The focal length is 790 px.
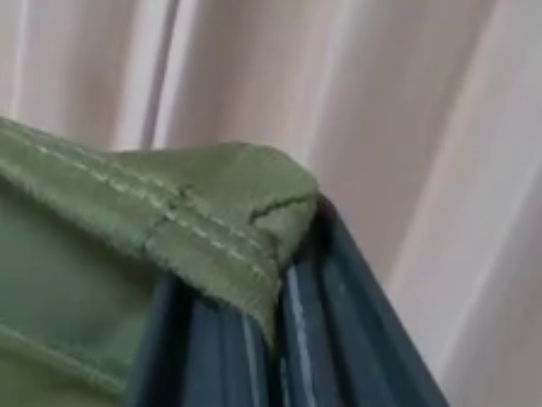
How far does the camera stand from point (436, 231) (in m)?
0.684

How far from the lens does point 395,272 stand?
72.4 centimetres

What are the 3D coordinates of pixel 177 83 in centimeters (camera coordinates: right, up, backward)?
(-8.6, 10.8, -71.6)

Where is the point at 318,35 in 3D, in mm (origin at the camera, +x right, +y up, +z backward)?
(39, 145, -696)

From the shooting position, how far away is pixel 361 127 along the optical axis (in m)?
0.683

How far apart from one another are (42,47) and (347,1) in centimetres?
32.2

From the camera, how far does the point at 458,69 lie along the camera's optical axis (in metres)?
0.618

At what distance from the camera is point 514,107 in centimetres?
62.4

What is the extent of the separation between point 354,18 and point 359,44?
0.022 m

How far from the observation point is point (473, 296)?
2.287 feet

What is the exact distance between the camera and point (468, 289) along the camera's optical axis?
0.698 meters

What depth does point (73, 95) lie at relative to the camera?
2.591ft

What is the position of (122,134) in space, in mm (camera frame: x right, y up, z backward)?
(-161, 73, -835)

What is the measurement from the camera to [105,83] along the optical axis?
0.793 meters
